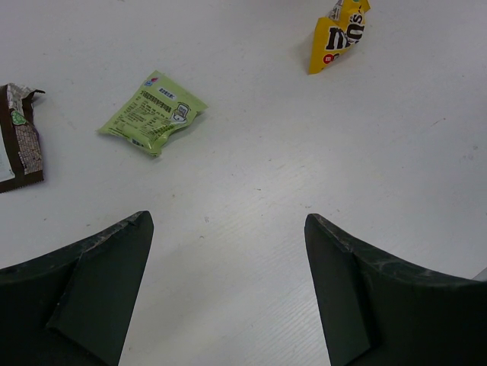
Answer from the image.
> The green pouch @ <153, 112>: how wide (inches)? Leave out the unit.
3.5
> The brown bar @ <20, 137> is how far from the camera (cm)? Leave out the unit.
32.2
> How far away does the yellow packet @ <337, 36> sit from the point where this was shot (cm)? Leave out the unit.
35.0
